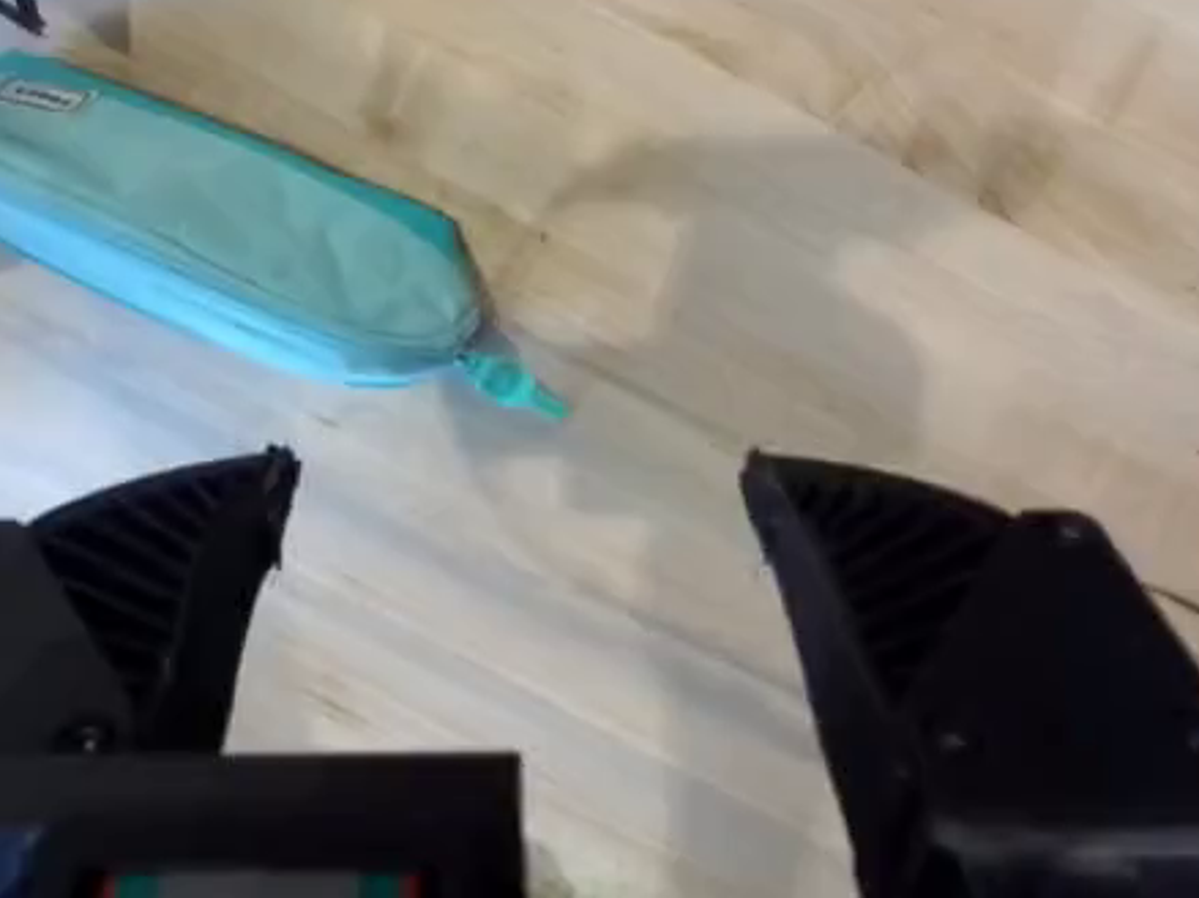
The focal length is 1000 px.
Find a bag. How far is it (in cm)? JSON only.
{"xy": [195, 216], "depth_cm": 36.0}
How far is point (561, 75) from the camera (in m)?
0.409
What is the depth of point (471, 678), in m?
0.473
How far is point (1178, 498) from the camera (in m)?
0.427
